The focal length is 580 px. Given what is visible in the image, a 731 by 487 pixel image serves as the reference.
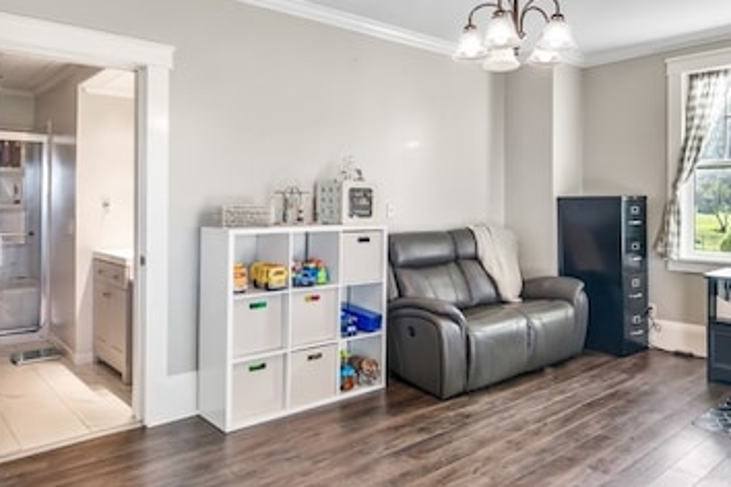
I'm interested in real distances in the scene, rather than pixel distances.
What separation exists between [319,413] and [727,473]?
2230 mm

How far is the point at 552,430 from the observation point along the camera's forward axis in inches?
124

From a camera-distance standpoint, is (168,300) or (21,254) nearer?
(168,300)

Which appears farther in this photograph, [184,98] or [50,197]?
[50,197]

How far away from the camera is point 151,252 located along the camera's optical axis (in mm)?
3445

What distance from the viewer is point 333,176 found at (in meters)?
4.22

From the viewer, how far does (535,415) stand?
339cm

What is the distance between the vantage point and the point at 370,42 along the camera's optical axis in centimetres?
445

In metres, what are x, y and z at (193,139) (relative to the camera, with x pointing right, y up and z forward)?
(-1.01, 0.62, 3.59)

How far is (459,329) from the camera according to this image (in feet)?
12.2

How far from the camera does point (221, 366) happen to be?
3.38 m

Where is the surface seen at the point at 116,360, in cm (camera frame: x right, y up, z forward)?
(-181, -87, 445)

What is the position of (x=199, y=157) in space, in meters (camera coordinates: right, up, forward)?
(-0.99, 0.51, 3.62)

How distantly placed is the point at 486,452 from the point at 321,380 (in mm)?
1224

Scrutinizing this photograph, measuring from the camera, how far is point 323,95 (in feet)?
13.7

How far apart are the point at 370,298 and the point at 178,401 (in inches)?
54.6

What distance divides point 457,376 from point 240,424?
4.45ft

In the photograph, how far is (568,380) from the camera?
158 inches

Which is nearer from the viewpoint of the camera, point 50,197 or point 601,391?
point 601,391

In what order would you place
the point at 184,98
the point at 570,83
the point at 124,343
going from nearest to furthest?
1. the point at 184,98
2. the point at 124,343
3. the point at 570,83

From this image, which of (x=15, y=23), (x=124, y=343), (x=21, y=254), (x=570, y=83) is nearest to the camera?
(x=15, y=23)

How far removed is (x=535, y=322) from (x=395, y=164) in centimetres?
166

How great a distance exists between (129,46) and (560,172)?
140 inches
